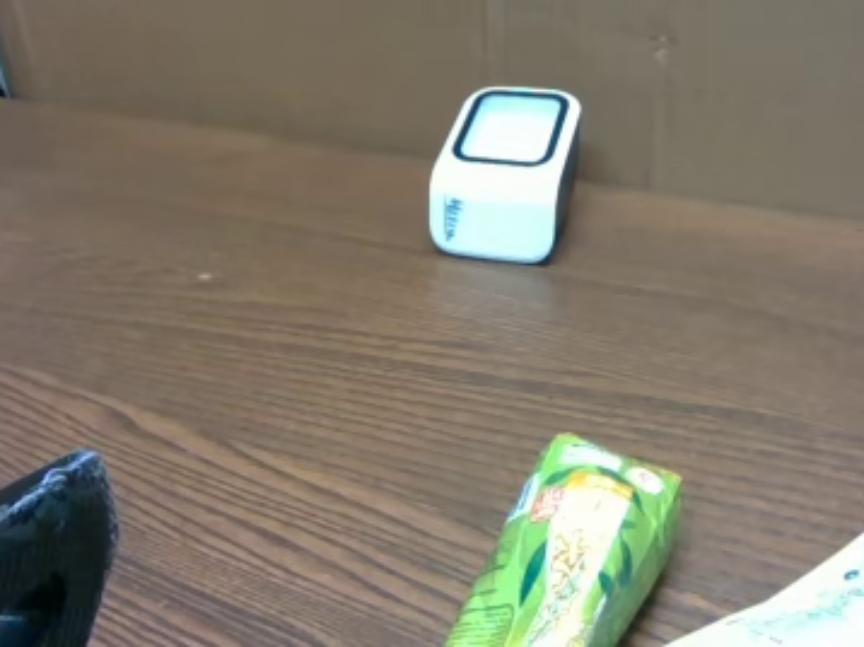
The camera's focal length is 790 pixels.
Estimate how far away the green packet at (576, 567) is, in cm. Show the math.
True span ≈ 5.5 cm
Endpoints: (503, 530), (645, 603)
Span in the image = sqrt((645 - 503)^2 + (603 - 530)^2) = 160 px
Distance from the camera = focal length * true span / span in the image = 790 * 5.5 / 160 = 27.2 cm
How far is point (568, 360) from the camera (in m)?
0.436
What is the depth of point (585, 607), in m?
0.251
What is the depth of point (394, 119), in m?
0.735
